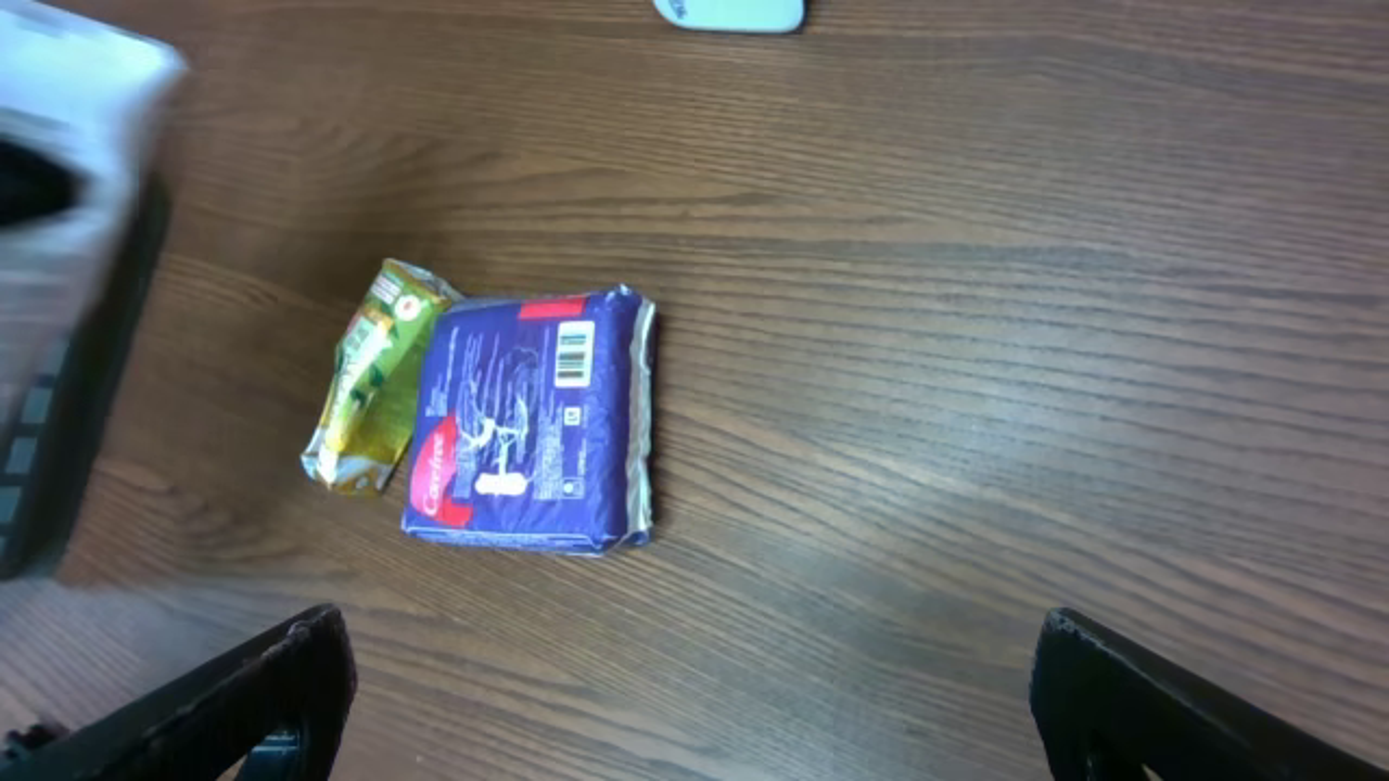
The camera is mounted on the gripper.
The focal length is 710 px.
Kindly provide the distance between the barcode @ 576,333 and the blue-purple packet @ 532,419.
47 mm.
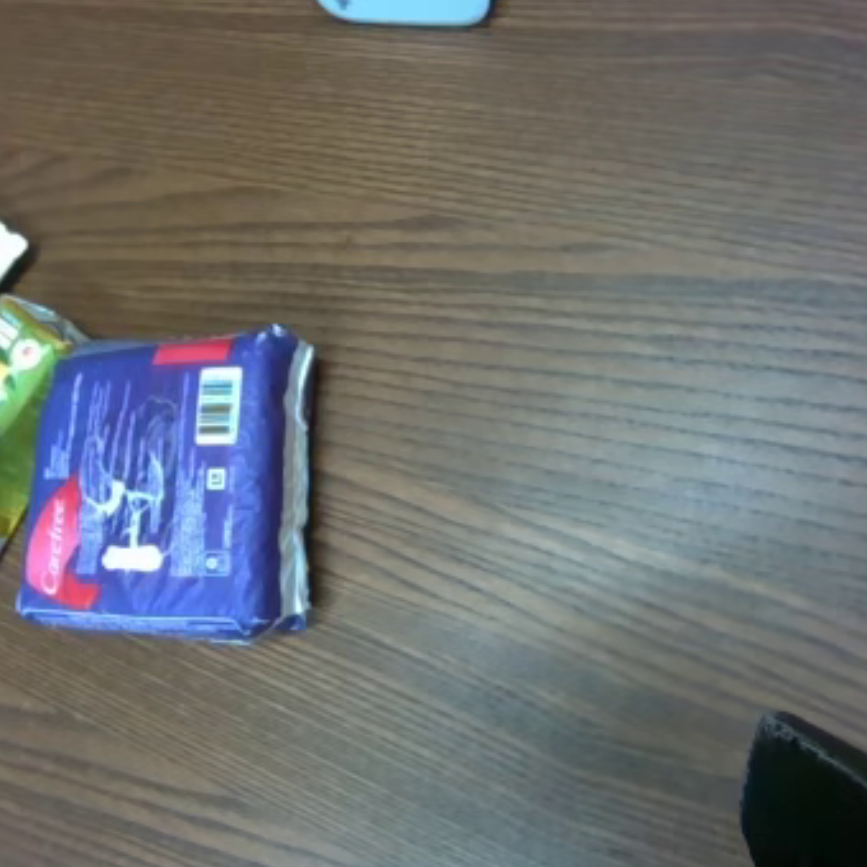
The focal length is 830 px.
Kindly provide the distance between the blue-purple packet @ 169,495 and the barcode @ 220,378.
53 mm.
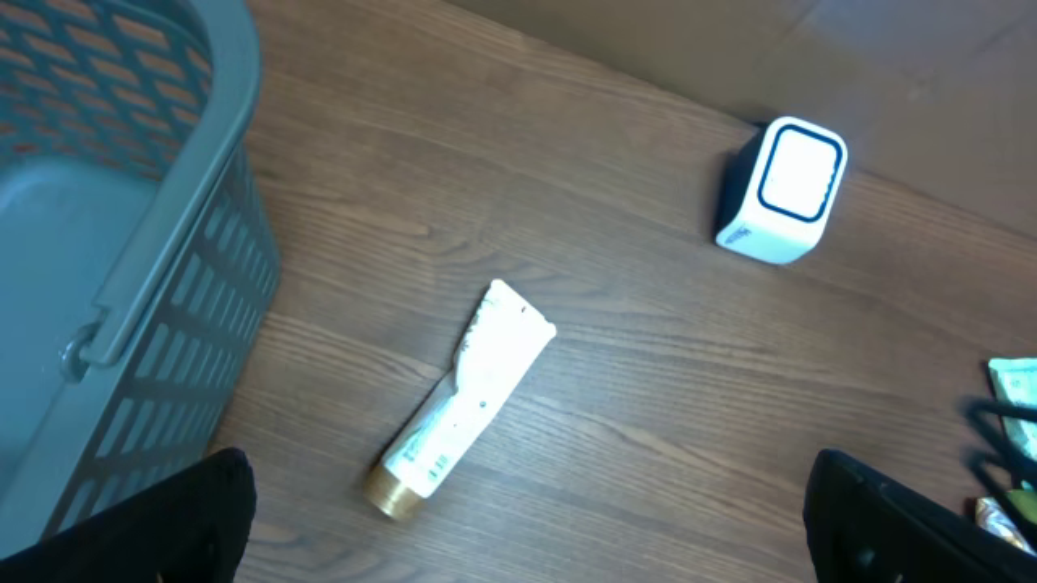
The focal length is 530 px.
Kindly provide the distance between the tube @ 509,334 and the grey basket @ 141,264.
303 mm.
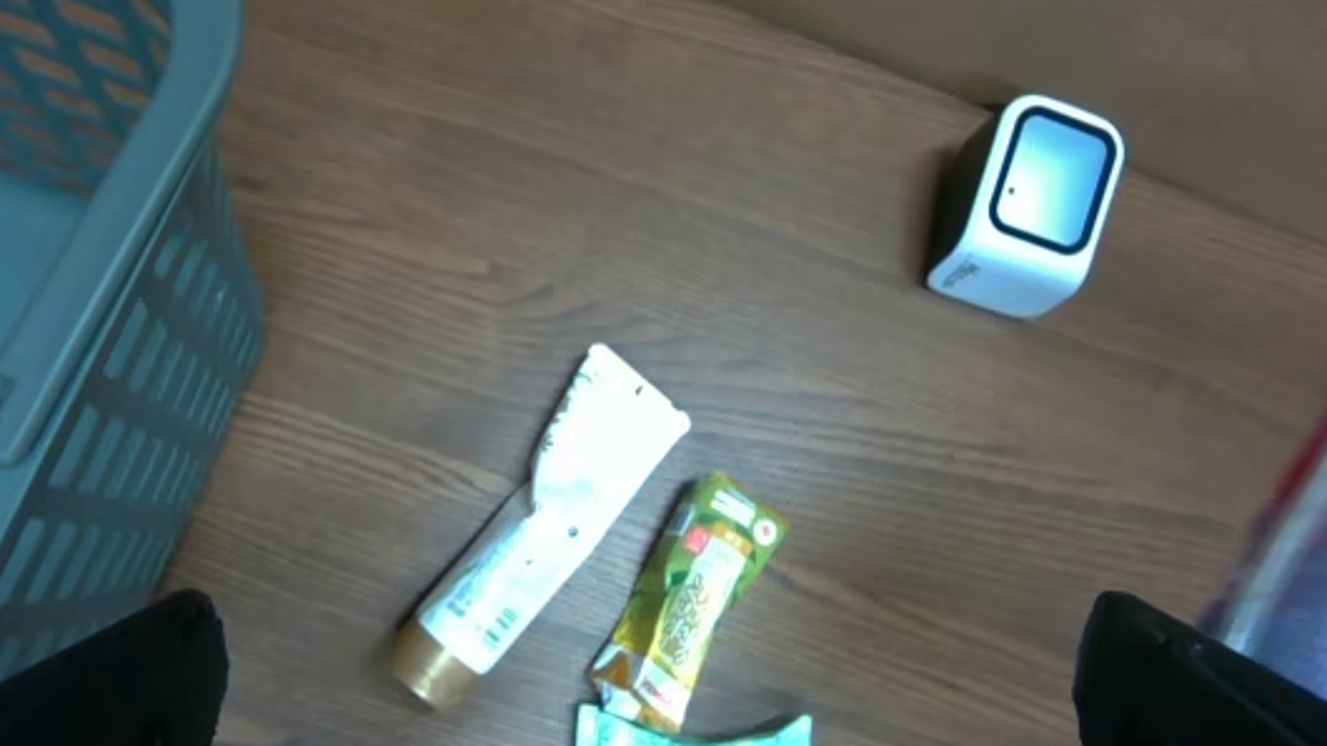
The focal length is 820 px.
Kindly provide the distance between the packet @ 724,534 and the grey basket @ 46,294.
336 mm.
